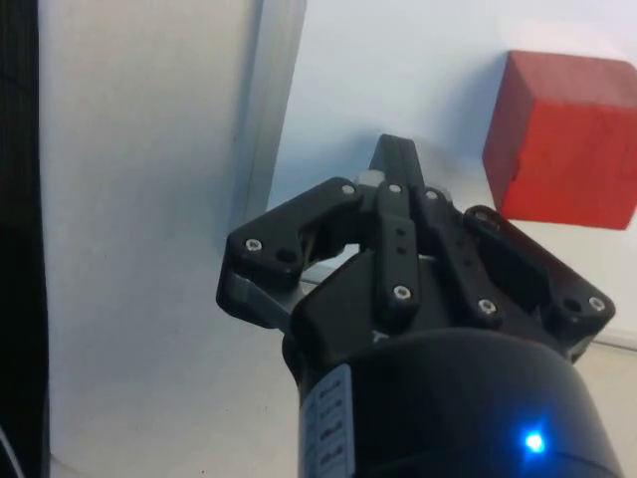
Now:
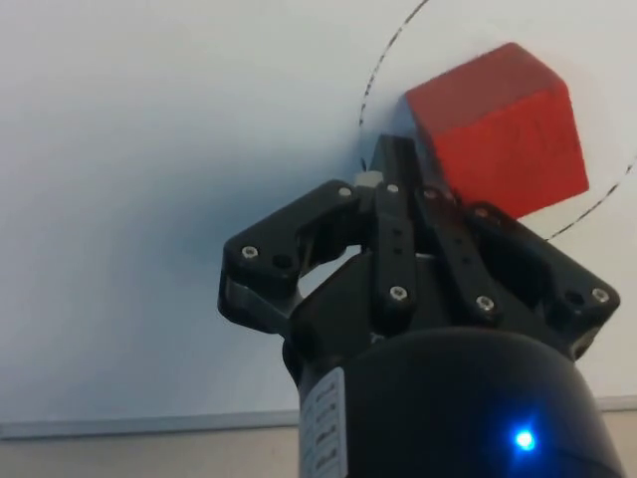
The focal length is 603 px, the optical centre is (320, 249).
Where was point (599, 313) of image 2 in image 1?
moved
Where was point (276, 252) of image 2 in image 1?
moved
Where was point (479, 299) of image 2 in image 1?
moved
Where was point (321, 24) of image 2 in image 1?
out of view
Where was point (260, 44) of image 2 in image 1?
out of view
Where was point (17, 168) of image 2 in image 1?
out of view
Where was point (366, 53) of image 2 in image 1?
out of view
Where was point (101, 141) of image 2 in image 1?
out of view
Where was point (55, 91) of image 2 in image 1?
out of view
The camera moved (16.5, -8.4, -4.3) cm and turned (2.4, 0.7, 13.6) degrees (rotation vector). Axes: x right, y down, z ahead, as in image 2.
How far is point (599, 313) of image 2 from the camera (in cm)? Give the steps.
Match in image 1: it moved, so can't triangulate
Estimated depth ≈ 16.0 cm
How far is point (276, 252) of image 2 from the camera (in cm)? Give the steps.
Match in image 1: it moved, so can't triangulate
Estimated depth ≈ 16.2 cm
